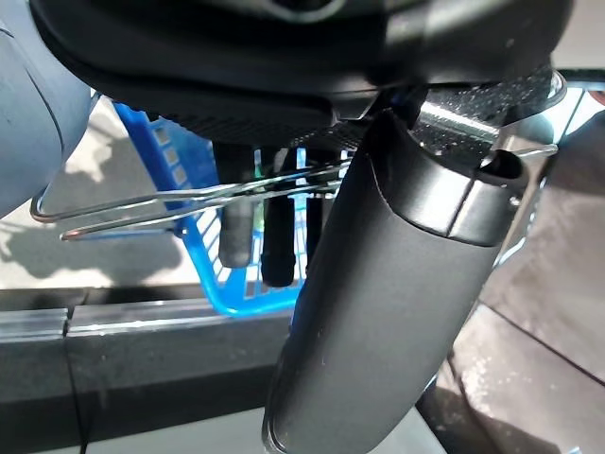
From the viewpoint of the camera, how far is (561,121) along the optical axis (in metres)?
0.786

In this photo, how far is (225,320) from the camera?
2.147 ft

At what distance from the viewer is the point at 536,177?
0.839 m

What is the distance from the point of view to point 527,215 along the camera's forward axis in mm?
876

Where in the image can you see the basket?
(238, 294)

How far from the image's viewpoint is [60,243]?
60.6 cm

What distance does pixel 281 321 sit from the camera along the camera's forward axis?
2.346 feet

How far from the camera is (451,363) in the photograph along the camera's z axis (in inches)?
38.15
